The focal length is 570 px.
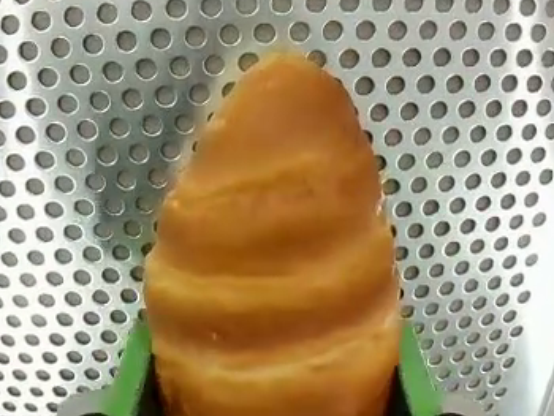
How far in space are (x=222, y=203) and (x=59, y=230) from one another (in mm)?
60

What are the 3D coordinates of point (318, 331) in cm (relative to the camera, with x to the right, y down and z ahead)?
(0.8, 2.4, 11.0)

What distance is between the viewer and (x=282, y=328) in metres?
0.110

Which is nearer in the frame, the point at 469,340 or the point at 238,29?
the point at 238,29

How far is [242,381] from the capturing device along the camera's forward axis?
4.37 inches

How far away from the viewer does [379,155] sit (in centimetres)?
15.0

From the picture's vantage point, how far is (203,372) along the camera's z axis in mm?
113

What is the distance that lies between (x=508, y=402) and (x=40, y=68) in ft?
0.622

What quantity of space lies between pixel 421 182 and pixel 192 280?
0.072 m

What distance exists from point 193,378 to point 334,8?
90 millimetres

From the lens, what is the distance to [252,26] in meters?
0.130

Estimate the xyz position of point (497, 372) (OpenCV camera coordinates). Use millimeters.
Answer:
(77, 58, 186)

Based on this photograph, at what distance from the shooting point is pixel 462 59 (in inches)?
5.52

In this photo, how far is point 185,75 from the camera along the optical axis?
13.4 centimetres

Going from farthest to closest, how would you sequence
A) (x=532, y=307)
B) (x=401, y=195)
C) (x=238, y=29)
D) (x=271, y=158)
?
(x=532, y=307), (x=401, y=195), (x=238, y=29), (x=271, y=158)

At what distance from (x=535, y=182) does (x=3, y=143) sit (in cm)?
14.8

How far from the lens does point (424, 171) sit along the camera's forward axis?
15.1 cm

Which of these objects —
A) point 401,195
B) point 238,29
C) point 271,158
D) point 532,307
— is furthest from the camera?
point 532,307

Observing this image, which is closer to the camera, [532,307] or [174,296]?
[174,296]

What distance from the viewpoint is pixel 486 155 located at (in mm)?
153

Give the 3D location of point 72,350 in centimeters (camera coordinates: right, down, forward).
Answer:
(-6.2, 4.3, 16.3)

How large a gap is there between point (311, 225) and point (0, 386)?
0.125 meters

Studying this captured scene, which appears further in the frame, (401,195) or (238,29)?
(401,195)
